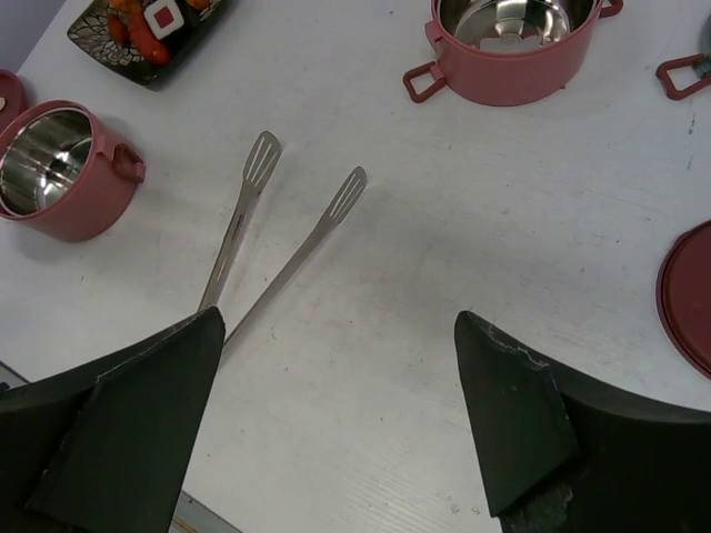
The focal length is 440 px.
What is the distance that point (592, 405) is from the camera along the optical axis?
7.1 cm

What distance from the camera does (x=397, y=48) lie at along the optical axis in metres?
0.468

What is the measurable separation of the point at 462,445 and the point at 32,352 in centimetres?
45.7

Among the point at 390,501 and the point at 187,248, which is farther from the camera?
the point at 187,248

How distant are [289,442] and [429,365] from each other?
137 millimetres

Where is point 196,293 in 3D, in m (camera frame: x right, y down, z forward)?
(-0.161, 0.021, 0.439)

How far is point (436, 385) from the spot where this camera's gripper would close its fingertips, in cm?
23.2

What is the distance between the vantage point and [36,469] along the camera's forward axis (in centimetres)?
6.4

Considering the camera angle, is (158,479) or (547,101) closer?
(158,479)

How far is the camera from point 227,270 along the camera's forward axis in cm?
43.8

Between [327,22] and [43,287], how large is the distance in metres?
0.446

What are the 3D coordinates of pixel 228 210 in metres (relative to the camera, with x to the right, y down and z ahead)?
(-0.135, -0.066, 0.459)

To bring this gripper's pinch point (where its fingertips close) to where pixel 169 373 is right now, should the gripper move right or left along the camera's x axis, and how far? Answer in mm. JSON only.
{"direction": "left", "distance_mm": 40}

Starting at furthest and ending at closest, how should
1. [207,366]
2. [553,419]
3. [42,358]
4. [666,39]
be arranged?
[42,358] > [666,39] > [207,366] > [553,419]

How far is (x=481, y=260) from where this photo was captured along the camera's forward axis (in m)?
0.378

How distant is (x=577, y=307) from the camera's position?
348 mm

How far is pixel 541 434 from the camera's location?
0.270 feet

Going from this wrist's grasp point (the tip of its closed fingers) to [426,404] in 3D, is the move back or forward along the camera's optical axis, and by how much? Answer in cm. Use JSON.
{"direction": "forward", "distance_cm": 20.5}

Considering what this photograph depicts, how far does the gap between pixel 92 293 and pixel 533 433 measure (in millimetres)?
503

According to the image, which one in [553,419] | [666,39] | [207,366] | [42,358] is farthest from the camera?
[42,358]

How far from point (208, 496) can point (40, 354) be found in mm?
254

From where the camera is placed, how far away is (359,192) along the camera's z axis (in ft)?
1.399

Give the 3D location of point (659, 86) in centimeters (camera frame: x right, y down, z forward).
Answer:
(27.2, -16.7, 38.5)

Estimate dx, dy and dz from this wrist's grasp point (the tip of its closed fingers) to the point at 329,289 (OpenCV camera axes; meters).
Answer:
(-0.018, -0.001, 0.255)

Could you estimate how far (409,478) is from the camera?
13.44 inches

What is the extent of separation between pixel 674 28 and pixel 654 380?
32.4 centimetres

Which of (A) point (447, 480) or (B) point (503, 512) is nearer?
(B) point (503, 512)
